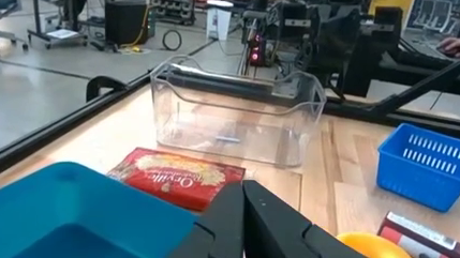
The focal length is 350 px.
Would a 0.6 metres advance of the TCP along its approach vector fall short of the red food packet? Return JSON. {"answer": false}
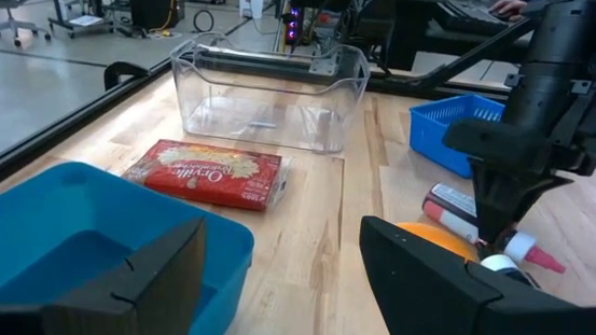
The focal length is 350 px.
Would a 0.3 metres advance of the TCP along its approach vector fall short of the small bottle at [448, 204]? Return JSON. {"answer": false}
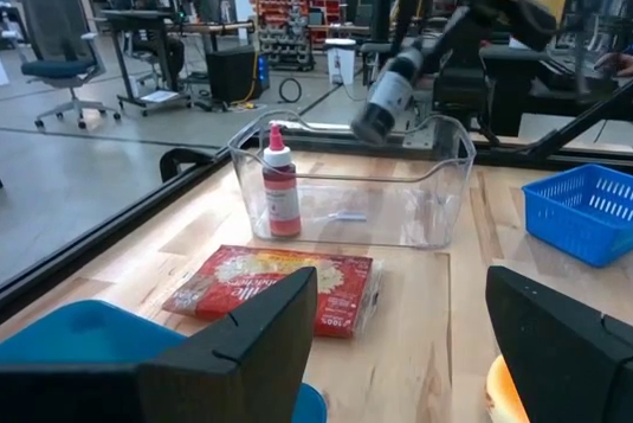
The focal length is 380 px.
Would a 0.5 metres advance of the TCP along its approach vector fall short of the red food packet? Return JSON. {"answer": false}
